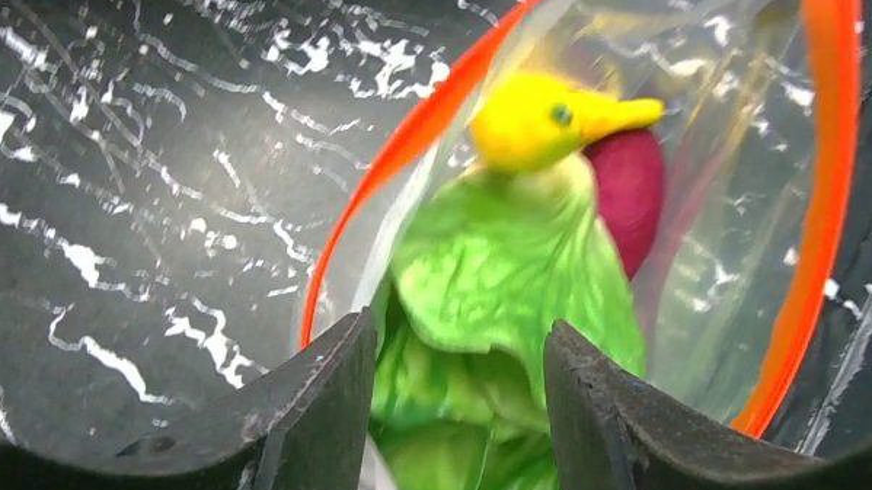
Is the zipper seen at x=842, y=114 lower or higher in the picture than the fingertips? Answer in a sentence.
The zipper seen at x=842, y=114 is higher in the picture.
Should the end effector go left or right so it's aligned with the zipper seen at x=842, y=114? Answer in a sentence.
With respect to the fingers, the zipper seen at x=842, y=114 is located on the right.
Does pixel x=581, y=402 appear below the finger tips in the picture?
Yes.
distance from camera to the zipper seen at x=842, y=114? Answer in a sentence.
The camera is separated from the zipper seen at x=842, y=114 by 151 millimetres.
